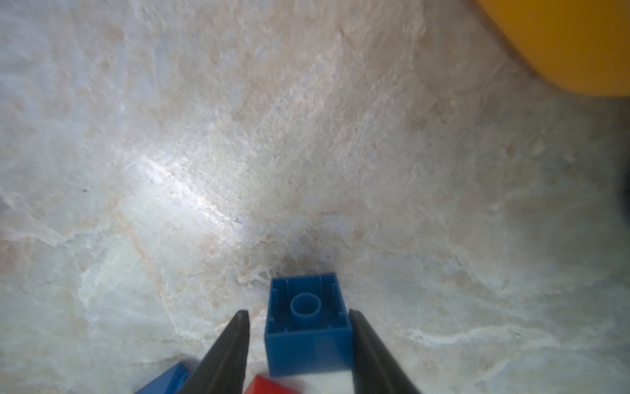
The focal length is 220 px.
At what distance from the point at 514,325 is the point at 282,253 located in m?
0.133

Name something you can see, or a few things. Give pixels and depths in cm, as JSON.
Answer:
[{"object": "orange tub", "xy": [562, 44], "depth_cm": 7.0}, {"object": "table", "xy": [306, 136], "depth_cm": 9.1}, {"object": "blue brick", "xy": [308, 327], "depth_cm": 8.6}]

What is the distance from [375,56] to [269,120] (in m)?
0.047

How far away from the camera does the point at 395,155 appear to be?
94mm

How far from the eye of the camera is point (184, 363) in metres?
0.122

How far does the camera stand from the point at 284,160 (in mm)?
94

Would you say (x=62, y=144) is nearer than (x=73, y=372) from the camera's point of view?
Yes

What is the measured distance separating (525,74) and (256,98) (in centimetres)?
10.6

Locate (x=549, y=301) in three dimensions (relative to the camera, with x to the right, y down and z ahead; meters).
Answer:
(0.132, 0.052, 0.116)

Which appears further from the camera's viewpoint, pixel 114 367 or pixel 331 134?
pixel 114 367

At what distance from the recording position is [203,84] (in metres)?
0.085

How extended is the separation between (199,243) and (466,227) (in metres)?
0.125

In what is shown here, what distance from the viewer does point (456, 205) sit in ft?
0.331

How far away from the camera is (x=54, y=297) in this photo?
0.109 m

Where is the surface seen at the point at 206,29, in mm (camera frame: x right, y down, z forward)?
(-34, -57, 80)

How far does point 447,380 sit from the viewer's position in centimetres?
13.0

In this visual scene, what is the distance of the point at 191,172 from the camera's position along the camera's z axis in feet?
0.308
